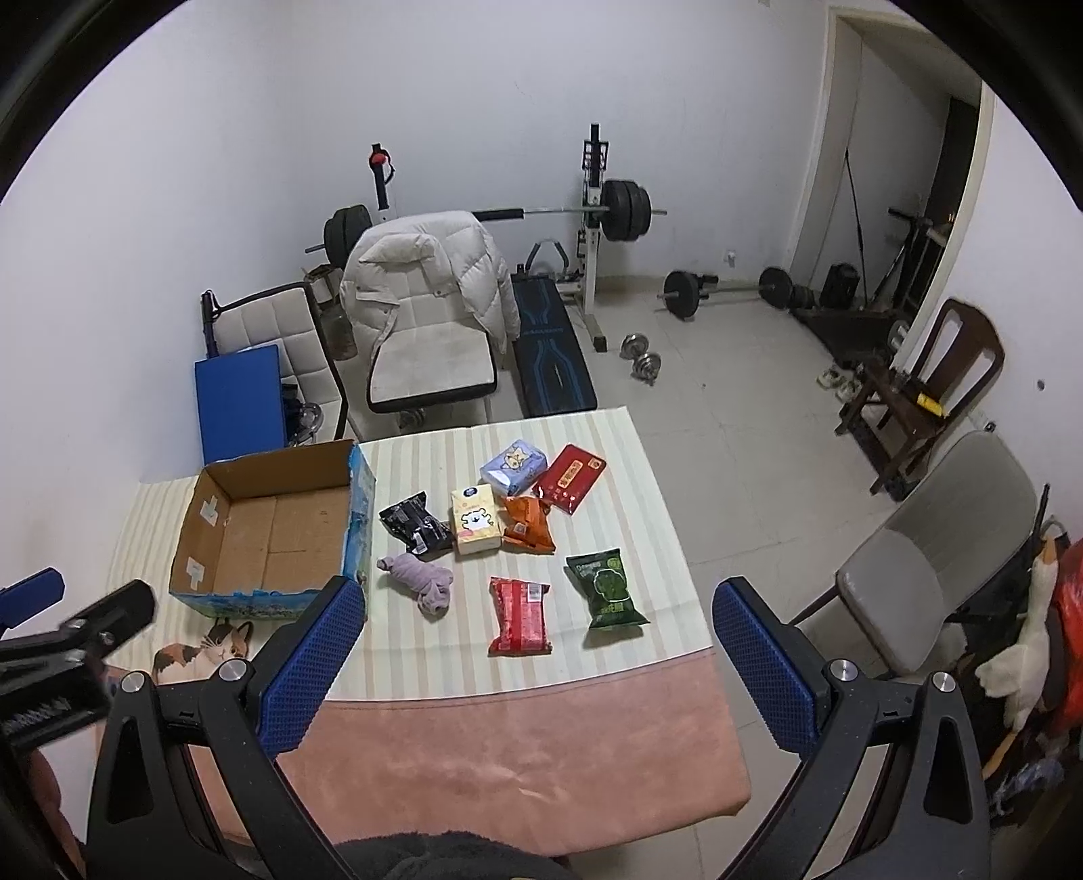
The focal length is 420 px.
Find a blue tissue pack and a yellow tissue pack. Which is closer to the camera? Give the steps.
Blue tissue pack: pixel (513, 468), depth ≈ 66.8 cm
Yellow tissue pack: pixel (476, 522), depth ≈ 59.2 cm
Depths: 59.2 < 66.8
Answer: yellow tissue pack
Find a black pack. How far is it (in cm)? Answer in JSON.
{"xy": [415, 522], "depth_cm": 61.9}
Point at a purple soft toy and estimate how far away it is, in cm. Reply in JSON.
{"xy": [420, 579], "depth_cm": 54.6}
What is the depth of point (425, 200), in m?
1.78
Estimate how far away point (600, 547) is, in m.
0.61
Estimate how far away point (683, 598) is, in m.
0.56
